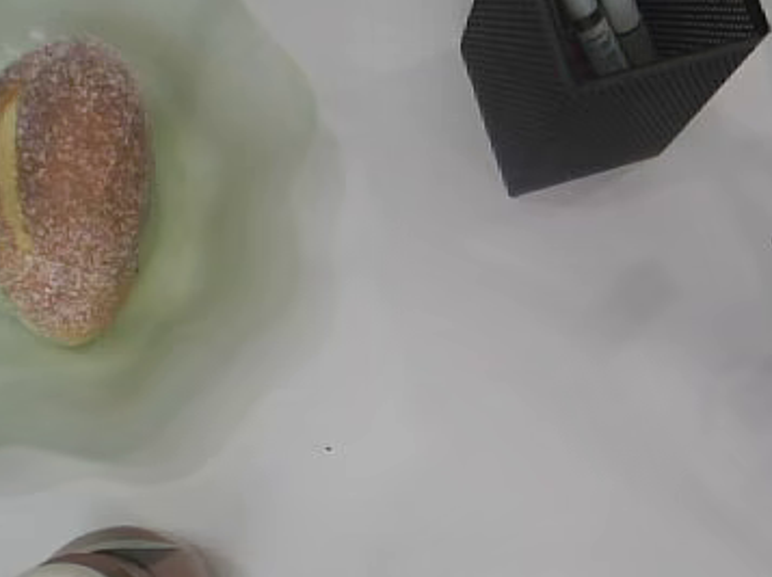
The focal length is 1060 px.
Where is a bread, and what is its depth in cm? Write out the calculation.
Location: (57, 160)
Opposite edges: (58, 42), (58, 342)
Size in pixels = 342 - 42 = 300 px
True size: about 11.0 cm
Depth = focal length * true size / size in pixels = 1060 * 11.0 / 300 = 38.9 cm
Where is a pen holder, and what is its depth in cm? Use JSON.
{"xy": [561, 124], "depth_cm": 37.8}
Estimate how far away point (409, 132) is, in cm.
45.6
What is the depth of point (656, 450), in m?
0.45
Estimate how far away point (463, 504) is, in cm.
43.7
